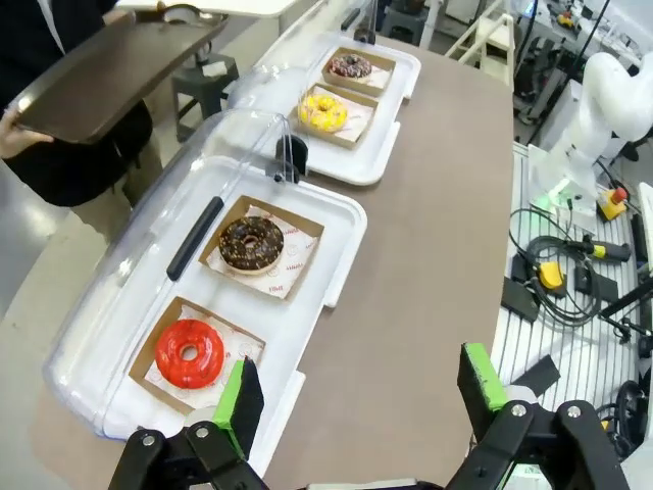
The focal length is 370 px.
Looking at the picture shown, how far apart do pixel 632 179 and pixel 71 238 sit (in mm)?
3548

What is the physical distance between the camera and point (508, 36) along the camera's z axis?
1461 mm

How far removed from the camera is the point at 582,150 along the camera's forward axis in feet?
2.285

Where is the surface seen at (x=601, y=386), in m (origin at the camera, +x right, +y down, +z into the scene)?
(0.616, 0.305, 0.615)

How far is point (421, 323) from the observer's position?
518 millimetres

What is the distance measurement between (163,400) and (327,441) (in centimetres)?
21.2

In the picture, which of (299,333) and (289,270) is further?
(289,270)

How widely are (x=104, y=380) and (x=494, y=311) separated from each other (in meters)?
0.530

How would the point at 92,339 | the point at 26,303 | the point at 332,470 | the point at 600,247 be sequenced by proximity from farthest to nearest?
the point at 26,303, the point at 600,247, the point at 332,470, the point at 92,339

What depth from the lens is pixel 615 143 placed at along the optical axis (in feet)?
5.351

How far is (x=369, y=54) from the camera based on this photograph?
0.788m

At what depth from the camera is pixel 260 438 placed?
0.409m

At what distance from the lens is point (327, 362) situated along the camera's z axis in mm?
479

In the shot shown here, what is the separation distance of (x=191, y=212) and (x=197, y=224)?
3.8 centimetres

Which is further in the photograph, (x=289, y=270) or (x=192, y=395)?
(x=289, y=270)

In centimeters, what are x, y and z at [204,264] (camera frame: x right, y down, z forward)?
(-17.1, 2.2, 50.8)

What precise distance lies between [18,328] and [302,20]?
5.548 feet

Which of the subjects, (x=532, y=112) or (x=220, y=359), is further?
(x=532, y=112)

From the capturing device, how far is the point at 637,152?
205.3 centimetres

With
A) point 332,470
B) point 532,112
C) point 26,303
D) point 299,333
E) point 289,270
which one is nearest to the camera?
point 332,470

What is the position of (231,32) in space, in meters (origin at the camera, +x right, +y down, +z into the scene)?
(-0.706, -1.641, 2.398)

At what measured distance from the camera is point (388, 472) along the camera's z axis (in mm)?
414

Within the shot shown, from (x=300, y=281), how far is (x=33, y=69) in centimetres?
64.4
